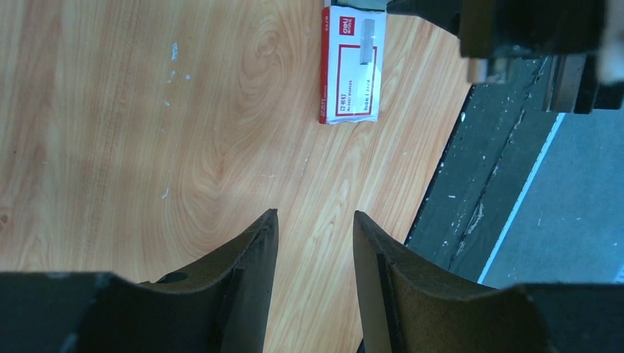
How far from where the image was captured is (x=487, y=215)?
0.309 metres

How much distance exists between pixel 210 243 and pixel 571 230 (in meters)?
0.427

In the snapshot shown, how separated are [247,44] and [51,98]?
9.9 centimetres

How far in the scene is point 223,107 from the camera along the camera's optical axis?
0.184m

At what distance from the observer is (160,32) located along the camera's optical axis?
0.524 feet

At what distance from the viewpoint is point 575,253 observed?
0.414 metres

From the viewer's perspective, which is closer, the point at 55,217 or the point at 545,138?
the point at 55,217

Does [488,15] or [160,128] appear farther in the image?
[160,128]

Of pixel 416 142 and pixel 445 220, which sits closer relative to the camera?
pixel 416 142

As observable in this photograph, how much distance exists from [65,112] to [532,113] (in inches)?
13.71

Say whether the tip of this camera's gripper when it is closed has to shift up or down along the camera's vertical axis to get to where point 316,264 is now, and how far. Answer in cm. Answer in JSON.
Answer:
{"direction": "down", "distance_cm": 4.9}

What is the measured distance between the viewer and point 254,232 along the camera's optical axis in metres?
0.111

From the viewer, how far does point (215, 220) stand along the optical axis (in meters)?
0.204

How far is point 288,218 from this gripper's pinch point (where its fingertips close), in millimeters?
80

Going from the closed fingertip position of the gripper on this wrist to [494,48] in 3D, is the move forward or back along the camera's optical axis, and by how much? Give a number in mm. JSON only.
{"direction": "back", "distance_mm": 72}

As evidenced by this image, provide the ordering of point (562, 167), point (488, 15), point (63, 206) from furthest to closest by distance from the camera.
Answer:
1. point (562, 167)
2. point (63, 206)
3. point (488, 15)

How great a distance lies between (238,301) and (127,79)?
0.466 ft

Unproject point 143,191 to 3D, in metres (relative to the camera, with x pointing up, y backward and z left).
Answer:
(-0.007, -0.181, 0.099)

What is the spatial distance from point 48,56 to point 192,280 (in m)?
0.146

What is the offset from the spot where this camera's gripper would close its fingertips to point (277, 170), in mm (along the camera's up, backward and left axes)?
(23, -61, 25)

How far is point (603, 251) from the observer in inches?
17.66

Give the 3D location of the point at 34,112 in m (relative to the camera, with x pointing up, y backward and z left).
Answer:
(0.032, -0.150, 0.135)

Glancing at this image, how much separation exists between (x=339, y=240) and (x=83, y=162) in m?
0.174

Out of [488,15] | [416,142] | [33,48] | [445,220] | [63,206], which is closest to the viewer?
[488,15]

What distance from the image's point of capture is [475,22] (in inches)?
3.08

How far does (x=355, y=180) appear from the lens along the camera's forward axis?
23.9 centimetres

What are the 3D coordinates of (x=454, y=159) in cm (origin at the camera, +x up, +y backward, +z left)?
(1.7, -27.2, -11.7)
